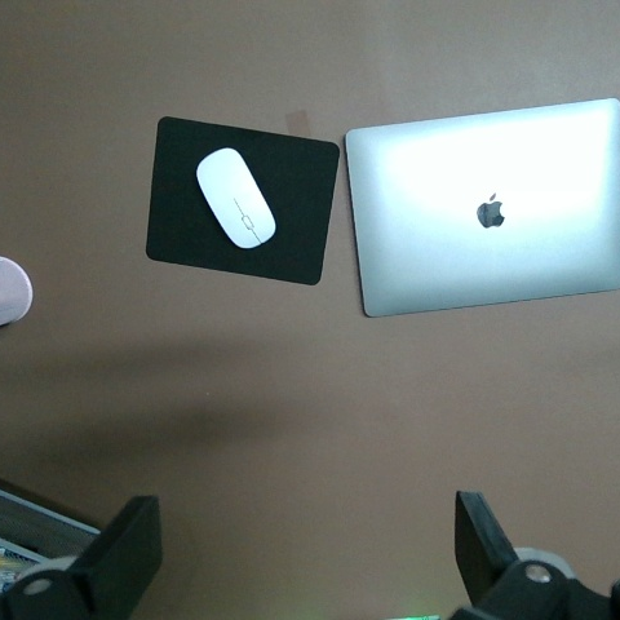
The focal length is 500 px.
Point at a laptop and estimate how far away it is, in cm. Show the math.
Position in the image: (495, 207)
Opposite edges: (481, 114), (503, 302)
Size in the image = √((503 - 481)² + (302 - 114)²) = 189 px
True size ≈ 21.1 cm
Depth = focal length · true size / size in the image = 500 · 21.1 / 189 = 55.8 cm
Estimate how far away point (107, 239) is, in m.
0.583
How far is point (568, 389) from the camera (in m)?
0.603
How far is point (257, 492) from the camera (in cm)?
63.4
